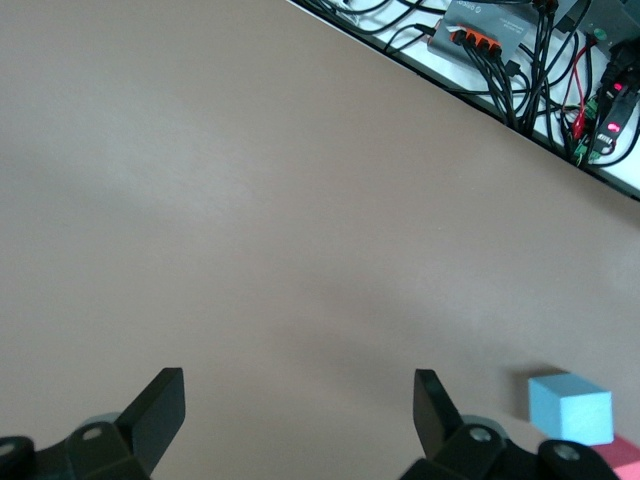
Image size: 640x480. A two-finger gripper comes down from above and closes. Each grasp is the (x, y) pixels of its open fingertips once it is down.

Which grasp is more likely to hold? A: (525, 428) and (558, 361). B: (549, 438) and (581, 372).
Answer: B

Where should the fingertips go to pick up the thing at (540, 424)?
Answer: [[551, 440], [582, 373]]

